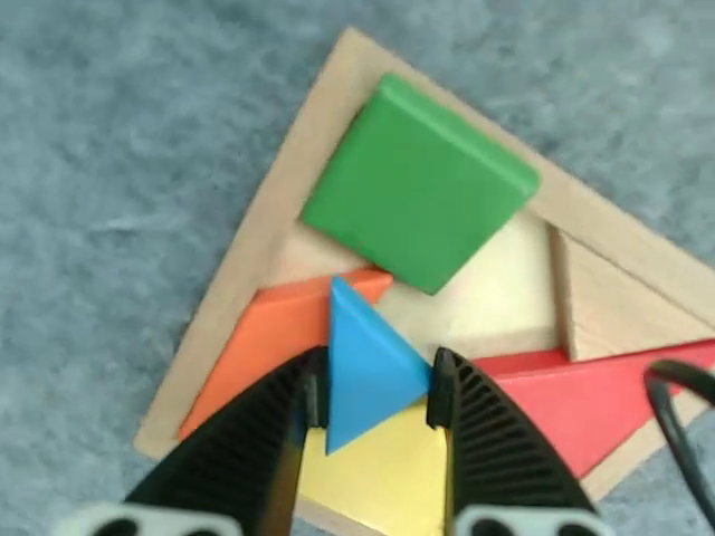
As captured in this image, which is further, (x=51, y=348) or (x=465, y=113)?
(x=51, y=348)

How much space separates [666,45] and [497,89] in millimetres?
32

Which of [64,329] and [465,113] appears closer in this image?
[465,113]

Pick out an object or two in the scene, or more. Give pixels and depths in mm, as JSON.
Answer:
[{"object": "green square", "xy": [420, 185], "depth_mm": 94}, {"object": "square wooden tray", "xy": [335, 79], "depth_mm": 92}, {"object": "blue triangle", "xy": [360, 334], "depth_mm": 110}]

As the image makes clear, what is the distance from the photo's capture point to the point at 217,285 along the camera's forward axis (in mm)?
112

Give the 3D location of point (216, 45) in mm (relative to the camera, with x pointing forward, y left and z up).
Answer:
(95, 29, 42)

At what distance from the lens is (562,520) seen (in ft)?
0.24

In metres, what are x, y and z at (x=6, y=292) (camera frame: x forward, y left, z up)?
(0.119, 0.086, -0.006)

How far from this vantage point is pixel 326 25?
9.4 cm

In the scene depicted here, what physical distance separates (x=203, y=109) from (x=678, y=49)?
0.09 metres

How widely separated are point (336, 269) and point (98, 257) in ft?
0.18

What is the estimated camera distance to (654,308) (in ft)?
0.37

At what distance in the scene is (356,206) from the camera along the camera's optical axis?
0.10 m

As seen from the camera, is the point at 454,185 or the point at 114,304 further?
the point at 114,304

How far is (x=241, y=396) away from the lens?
0.335 ft

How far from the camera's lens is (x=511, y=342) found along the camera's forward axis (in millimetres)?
123

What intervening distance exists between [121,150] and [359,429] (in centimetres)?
8.0

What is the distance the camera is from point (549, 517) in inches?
2.93
